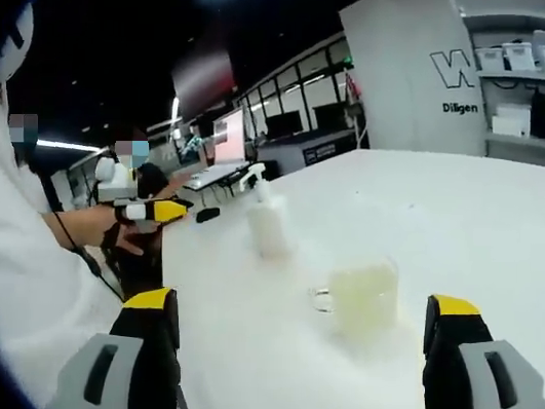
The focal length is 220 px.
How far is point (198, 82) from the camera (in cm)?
84.0
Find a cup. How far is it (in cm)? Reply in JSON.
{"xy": [359, 298], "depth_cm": 21.3}
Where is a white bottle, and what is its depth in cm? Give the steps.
Position in the image: (268, 218)
Opposite edges: (248, 216), (286, 207)
Size in pixels = √((286 - 248)² + (216 - 207)²) = 39 px
Physical size ≈ 7.9 cm
Depth = focal length · physical size / size in pixels = 220 · 7.9 / 39 = 44.6 cm
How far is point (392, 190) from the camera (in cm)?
64.2
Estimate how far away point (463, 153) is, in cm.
192.7
